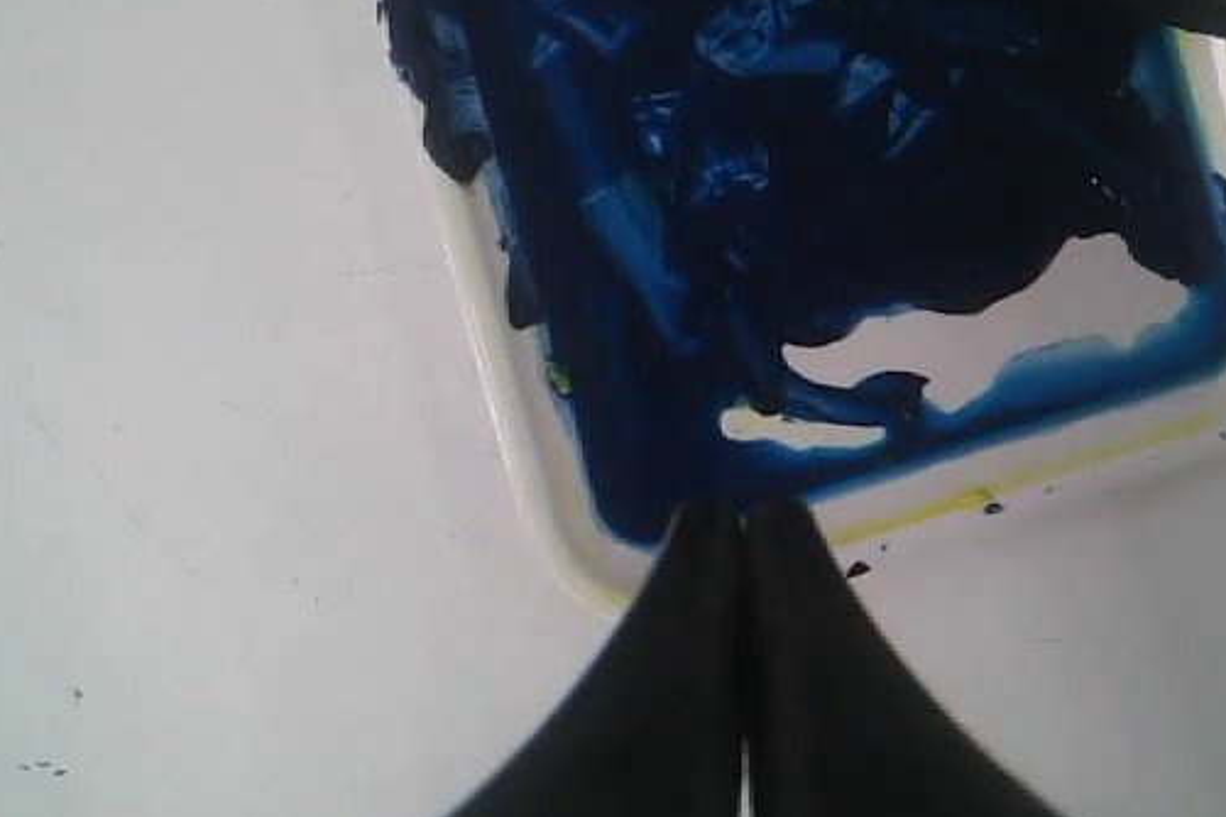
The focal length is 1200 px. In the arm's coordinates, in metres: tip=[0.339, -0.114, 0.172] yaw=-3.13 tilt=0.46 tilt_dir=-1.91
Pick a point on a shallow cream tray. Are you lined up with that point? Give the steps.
Shallow cream tray: pixel (515, 448)
Spot straight below the gripper: (620, 458)
Error right in the image ≈ -0.024 m
Error up in the image ≈ 0.002 m
Image right, in the arm's axes = (cos(yaw), sin(yaw)) = (cos(-3.13), sin(-3.13)) = (-1.000, -0.012)
Image up, in the arm's axes = (-sin(yaw), cos(yaw)) = (0.012, -1.000)
Move = error right × image right + error up × image up = -0.024 × (-1.000, -0.012) + 0.002 × (0.012, -1.000) = (0.024, -0.002) m
Target = tip + move = (0.339, -0.114) + (0.024, -0.002) = (0.363, -0.116) m
Distance to move = √(0.024² + (-0.002)²) = 0.024 m
Lined up (within 0.02 m)? 0.024 ≥ 0.02, so no
